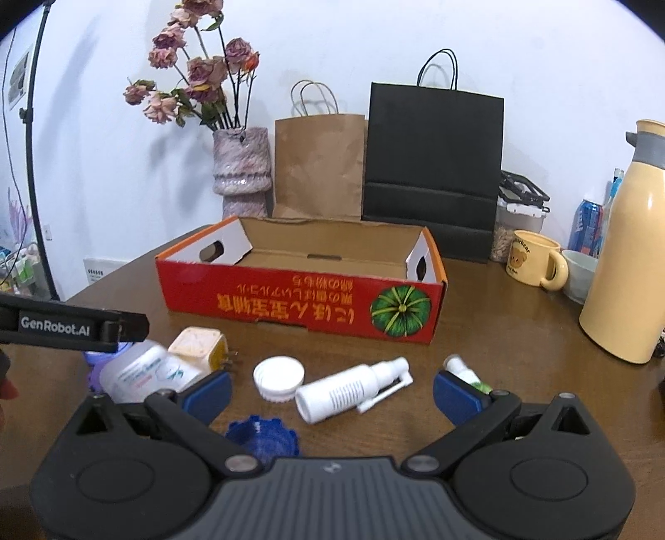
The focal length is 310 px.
Question: Identify whichever of the spot at (597, 294) and the spot at (352, 433) lies farther from the camera.
Answer: spot at (597, 294)

Question: Distance of the spot at (133, 208) from the lens, in centimetres? Leave out the unit.
Answer: 83.3

Question: what depth is the spot at (450, 249) at
Give it in centimetres. Leave out the unit.
Answer: 55.4

Question: What's the distance from my viewpoint to the spot at (195, 224), in centimetres? Leave out the unit.
Answer: 80.6

Question: Tell me the distance from the viewpoint to the spot at (166, 215). Give it in centimetres. Leave out the unit.
Answer: 81.7

Question: Depth reading at the spot at (221, 269), in centimetres? Leave out the unit.
Answer: 30.9

